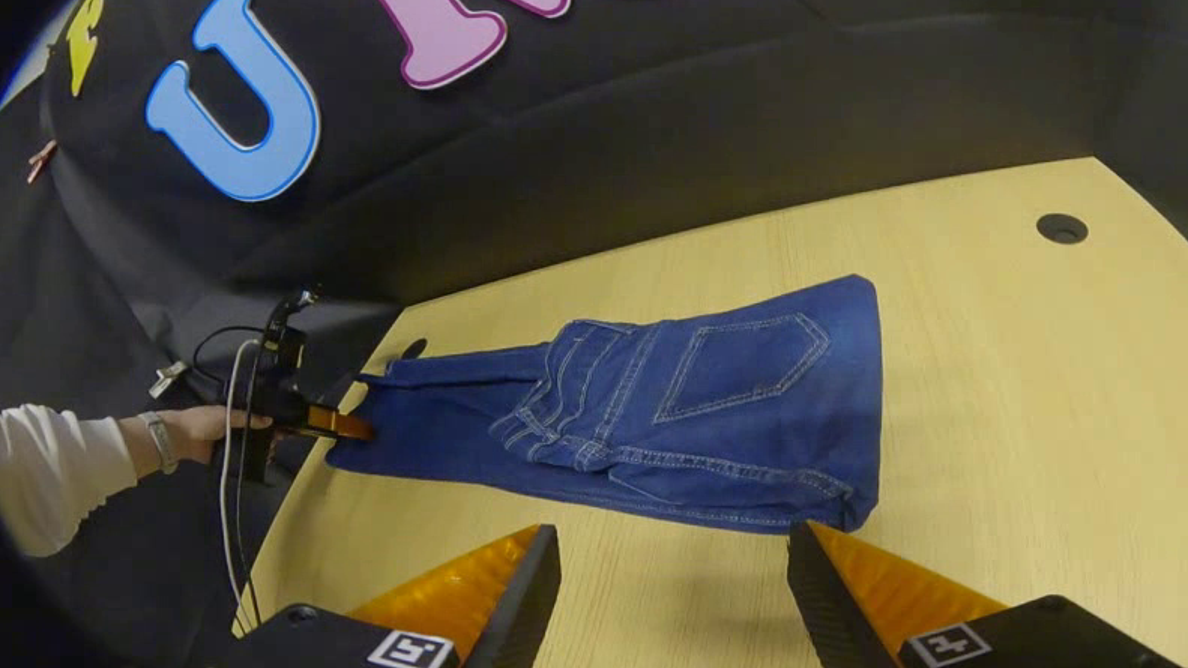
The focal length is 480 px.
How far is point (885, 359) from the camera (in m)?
0.337
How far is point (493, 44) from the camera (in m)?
0.359
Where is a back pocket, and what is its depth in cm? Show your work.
Position in the image: (751, 358)
Edges: (674, 377), (827, 340)
Apparent size = √((827 - 674)² + (377 - 340)²) = 157 px
True size ≈ 12.7 cm
Depth = focal length · true size / apparent size = 480 · 12.7 / 157 = 38.8 cm
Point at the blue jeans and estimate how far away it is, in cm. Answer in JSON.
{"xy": [697, 422], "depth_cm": 34.0}
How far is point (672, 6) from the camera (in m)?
0.331
